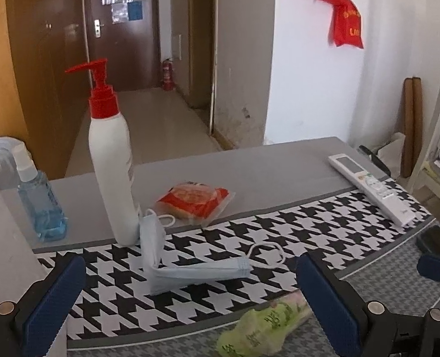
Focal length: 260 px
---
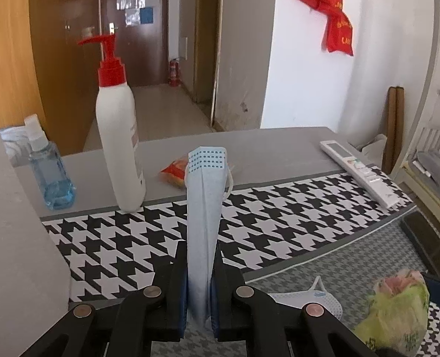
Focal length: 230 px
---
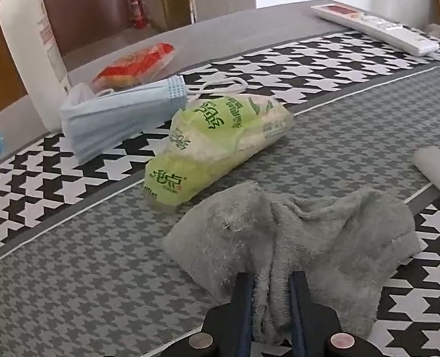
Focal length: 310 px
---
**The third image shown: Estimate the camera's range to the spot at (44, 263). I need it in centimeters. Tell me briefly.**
16.0 cm, roughly.

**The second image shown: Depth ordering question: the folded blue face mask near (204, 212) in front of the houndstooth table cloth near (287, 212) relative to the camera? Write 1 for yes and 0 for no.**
1

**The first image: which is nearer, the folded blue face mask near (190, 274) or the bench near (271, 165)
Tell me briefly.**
Looks like the folded blue face mask.

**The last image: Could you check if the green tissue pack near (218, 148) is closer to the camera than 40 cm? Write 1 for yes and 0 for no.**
1

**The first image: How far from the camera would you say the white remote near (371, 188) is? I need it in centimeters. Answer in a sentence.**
That's 35.8 cm.

